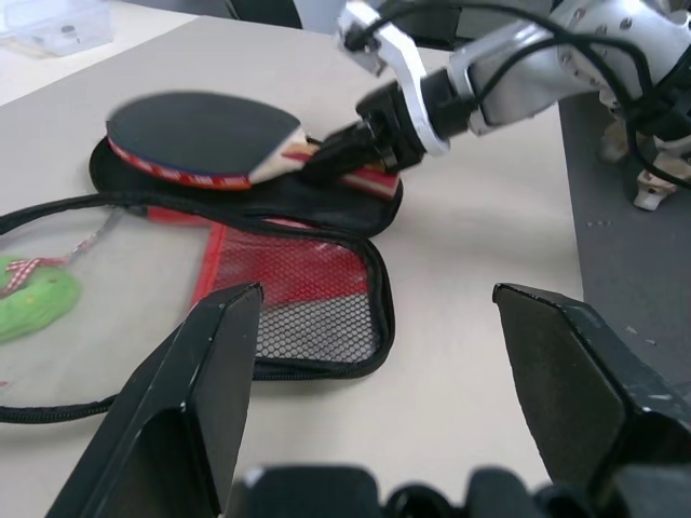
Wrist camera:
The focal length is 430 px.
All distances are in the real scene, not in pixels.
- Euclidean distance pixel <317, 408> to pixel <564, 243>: 25.1 centimetres
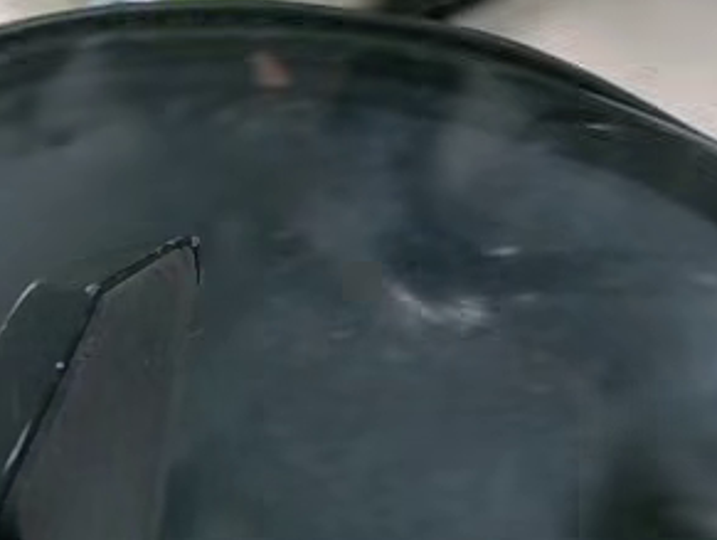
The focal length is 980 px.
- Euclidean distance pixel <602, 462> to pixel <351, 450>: 3.5 centimetres
